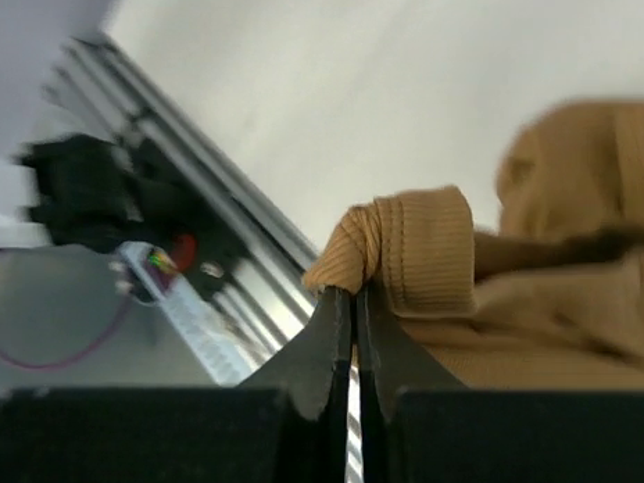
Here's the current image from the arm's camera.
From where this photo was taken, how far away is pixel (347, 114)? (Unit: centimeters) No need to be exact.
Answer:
46
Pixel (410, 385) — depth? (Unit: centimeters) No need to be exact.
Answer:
8
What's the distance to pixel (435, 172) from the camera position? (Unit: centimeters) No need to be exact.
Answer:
41
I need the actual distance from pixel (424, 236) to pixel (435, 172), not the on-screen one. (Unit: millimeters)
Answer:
276
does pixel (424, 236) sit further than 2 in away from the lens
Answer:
Yes
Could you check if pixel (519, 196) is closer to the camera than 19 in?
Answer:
Yes
